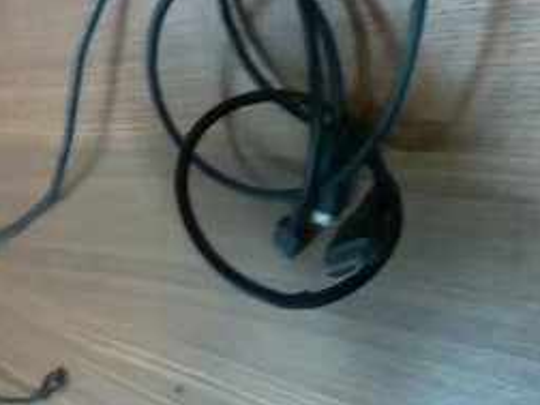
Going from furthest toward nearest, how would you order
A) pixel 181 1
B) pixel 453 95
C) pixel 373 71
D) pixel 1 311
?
1. pixel 1 311
2. pixel 181 1
3. pixel 373 71
4. pixel 453 95

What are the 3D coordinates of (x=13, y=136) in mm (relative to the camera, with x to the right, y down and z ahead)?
(-182, -47, 520)

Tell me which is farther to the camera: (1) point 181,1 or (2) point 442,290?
(1) point 181,1

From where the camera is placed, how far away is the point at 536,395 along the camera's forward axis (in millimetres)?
269

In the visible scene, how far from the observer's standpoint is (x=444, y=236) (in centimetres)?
28.5

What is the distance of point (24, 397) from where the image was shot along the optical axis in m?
0.603

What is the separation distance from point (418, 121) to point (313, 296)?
101mm

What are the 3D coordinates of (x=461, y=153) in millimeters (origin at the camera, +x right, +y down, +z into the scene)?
(77, -20, 273)

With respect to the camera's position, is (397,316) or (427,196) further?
(397,316)

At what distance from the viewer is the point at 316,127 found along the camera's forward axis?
30.0cm

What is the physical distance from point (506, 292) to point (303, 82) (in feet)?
0.432

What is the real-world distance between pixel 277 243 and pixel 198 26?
11.8 cm

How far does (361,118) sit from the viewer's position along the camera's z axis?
304mm

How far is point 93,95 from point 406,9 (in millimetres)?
229

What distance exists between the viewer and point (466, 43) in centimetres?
26.3

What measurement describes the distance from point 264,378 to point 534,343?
0.537ft

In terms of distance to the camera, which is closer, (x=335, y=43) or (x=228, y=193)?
(x=335, y=43)

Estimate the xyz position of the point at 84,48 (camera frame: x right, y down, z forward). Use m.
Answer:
(-0.109, -0.091, 0.432)

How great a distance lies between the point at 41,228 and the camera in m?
0.518

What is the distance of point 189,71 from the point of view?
376mm

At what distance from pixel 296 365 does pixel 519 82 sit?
0.188m

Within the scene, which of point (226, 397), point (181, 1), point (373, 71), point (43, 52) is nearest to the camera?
point (373, 71)

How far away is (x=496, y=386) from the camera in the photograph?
0.922ft
